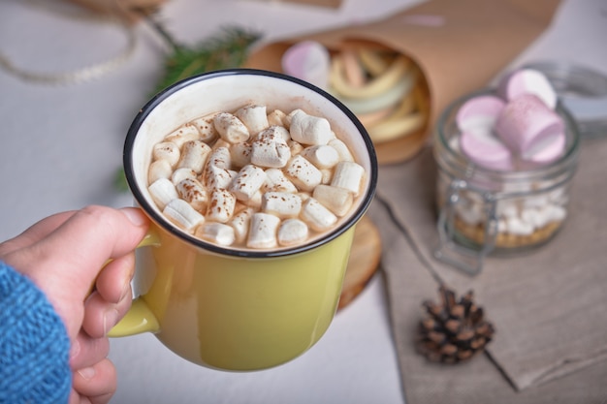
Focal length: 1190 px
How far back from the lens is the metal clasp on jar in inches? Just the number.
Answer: 25.5
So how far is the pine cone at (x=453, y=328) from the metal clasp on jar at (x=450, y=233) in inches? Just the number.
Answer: 3.1
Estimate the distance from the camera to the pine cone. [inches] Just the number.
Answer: 22.9
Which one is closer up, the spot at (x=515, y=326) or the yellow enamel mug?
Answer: yellow enamel mug
